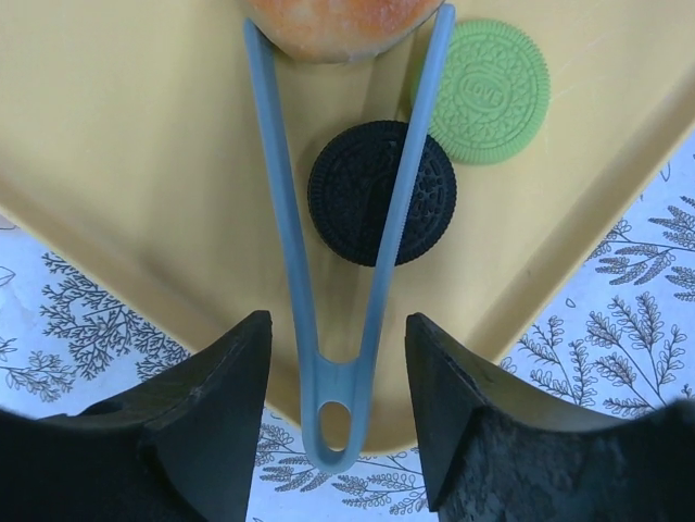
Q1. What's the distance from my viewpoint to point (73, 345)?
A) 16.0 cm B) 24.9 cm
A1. A)

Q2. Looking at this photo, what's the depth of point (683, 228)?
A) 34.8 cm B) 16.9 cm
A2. B)

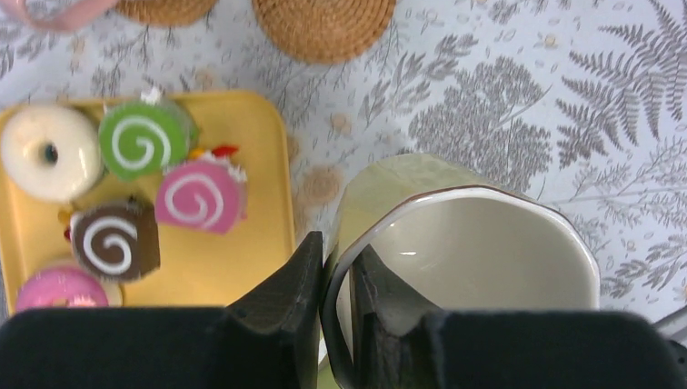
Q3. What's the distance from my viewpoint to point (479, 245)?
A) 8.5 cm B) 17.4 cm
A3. B)

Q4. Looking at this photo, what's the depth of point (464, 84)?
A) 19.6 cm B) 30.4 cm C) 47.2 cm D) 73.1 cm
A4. B)

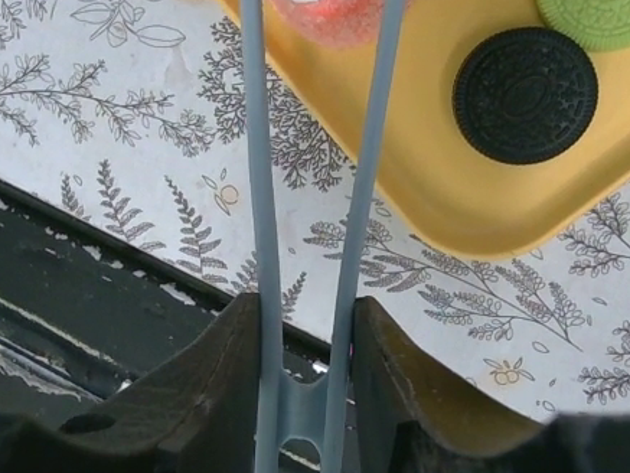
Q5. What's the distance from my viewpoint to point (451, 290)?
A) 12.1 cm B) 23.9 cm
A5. B)

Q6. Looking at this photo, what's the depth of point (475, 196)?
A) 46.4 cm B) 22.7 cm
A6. B)

